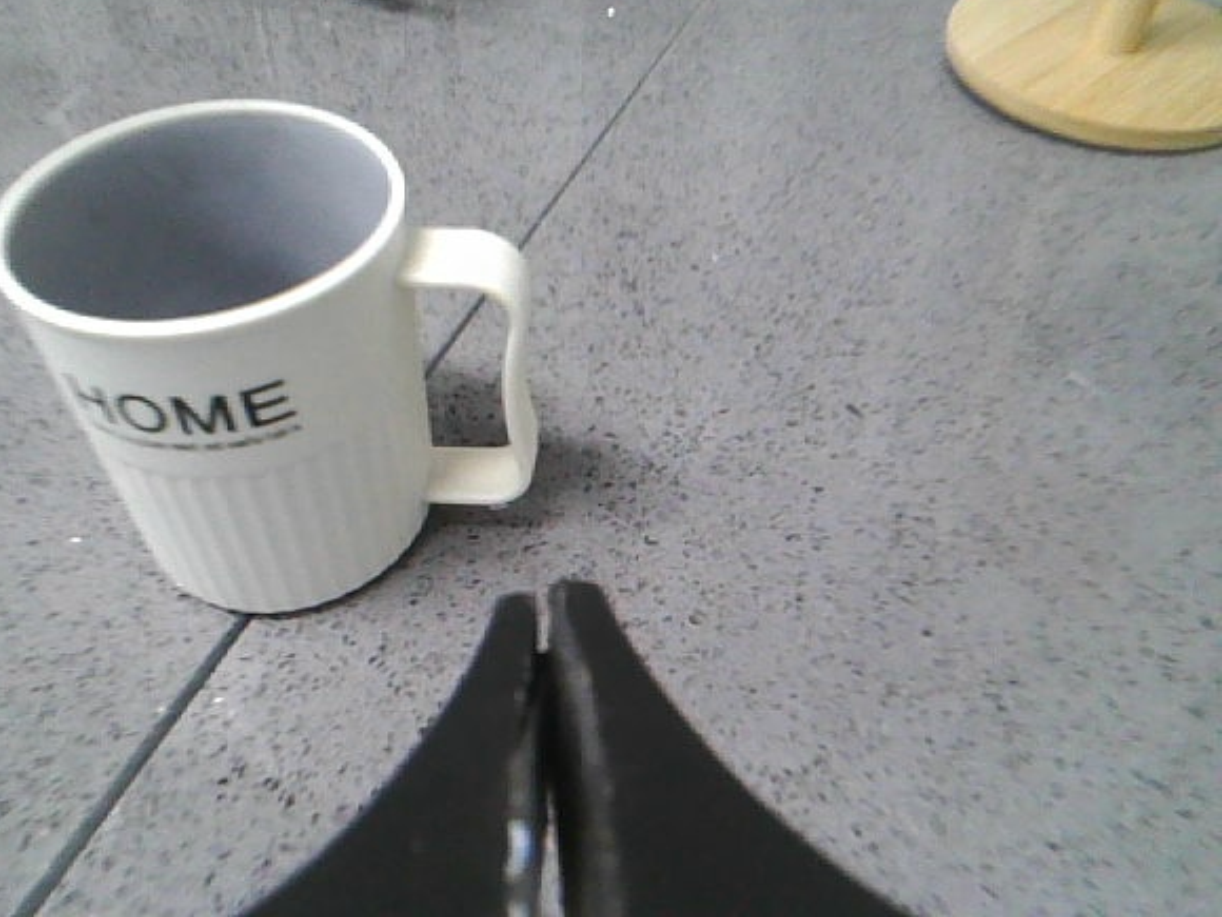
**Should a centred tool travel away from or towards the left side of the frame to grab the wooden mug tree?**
Away from

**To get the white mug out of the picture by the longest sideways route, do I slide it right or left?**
Right

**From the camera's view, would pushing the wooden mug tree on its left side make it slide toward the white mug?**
No

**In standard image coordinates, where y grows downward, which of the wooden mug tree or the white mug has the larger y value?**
The white mug

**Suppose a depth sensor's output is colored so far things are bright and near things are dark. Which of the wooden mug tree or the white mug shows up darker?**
The white mug

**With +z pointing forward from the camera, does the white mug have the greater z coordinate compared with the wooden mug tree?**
No

